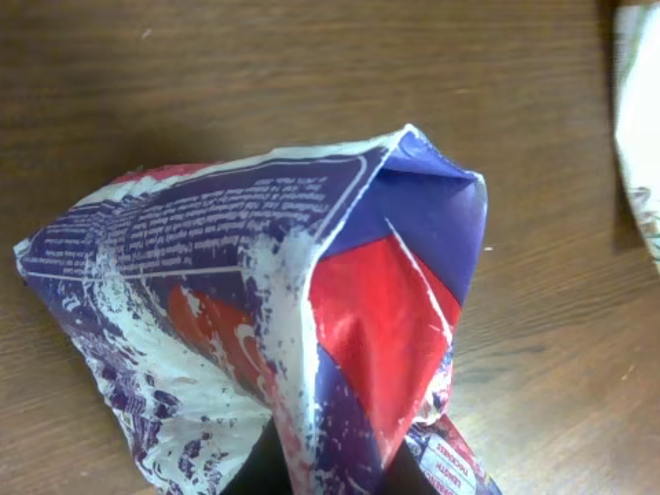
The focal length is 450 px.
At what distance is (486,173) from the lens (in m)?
0.25

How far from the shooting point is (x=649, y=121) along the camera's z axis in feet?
0.92

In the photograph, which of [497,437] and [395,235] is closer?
[395,235]

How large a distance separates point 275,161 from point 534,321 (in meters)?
0.26

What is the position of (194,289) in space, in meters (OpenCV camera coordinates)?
(-0.025, 0.008, 0.083)

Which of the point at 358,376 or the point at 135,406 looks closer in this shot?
the point at 358,376

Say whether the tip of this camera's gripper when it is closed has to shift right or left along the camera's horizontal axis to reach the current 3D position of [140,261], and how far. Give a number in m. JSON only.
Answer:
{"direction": "left", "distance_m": 0.040}

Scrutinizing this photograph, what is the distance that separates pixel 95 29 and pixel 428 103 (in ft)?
0.49

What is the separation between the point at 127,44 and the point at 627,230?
0.34 meters

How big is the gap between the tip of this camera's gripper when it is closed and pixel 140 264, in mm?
51

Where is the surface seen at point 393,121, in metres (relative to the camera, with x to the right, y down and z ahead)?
(0.031, -0.061, 0.215)

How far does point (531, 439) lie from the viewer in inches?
12.04

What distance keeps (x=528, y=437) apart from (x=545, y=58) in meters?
0.24

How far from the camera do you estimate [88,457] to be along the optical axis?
170mm

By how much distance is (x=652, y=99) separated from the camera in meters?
0.27

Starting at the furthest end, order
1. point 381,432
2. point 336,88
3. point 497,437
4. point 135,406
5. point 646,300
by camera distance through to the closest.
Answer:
point 646,300
point 497,437
point 336,88
point 135,406
point 381,432

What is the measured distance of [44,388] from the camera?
160 millimetres

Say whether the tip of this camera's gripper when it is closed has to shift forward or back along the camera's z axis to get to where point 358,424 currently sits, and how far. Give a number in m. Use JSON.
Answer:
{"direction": "back", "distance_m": 0.029}

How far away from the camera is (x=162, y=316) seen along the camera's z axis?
94mm

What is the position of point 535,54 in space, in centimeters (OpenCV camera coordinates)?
(11.8, -11.1, 25.5)

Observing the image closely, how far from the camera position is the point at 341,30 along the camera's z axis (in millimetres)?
196

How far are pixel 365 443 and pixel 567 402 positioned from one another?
1.026 ft

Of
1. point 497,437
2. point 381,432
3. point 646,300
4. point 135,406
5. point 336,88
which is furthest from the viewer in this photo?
point 646,300

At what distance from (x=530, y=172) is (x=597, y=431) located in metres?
0.22

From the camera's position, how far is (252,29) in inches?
6.98

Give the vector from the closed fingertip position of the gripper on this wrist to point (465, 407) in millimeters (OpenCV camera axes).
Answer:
(82, 62, 174)

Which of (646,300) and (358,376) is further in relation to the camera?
(646,300)
